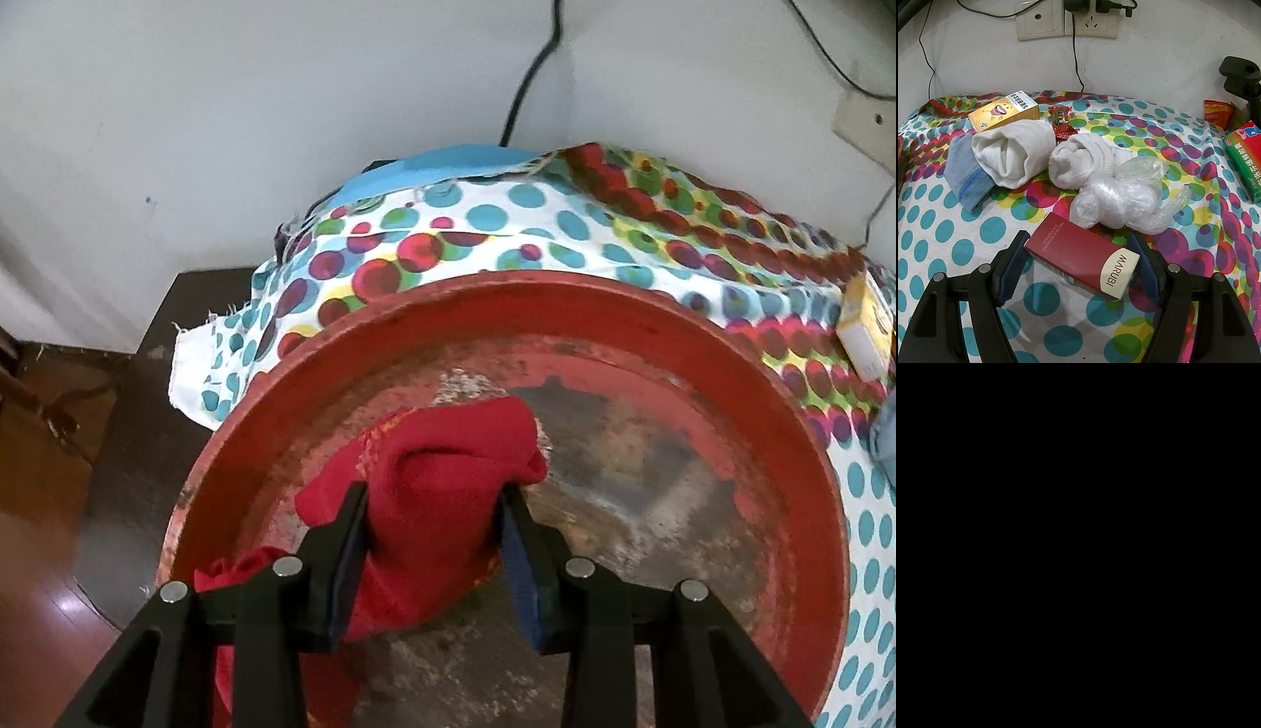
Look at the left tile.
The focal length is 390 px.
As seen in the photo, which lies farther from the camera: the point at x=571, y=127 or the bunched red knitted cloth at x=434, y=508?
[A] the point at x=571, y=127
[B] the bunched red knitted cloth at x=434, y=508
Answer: A
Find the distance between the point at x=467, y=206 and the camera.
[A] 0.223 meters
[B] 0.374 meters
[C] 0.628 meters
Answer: A
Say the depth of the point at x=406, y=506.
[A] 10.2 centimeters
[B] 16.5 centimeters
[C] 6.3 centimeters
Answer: A
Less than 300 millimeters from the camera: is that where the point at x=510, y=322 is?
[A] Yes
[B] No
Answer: A
